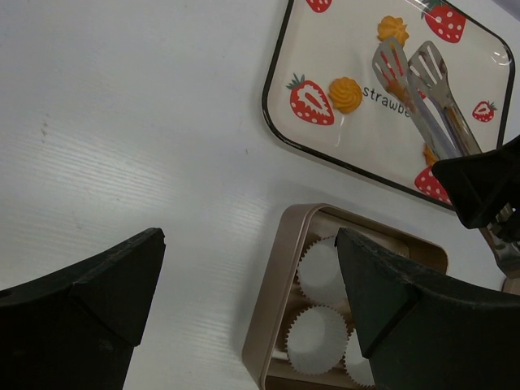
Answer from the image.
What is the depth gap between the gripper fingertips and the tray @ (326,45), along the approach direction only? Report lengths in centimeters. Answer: roughly 28.6 cm
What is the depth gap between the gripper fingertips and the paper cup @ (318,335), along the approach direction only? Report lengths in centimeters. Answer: roughly 2.0 cm
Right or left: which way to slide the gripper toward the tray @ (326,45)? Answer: right
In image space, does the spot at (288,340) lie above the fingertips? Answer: no
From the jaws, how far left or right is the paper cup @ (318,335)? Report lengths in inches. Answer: right by 2.7 in
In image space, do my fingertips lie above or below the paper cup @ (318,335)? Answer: above
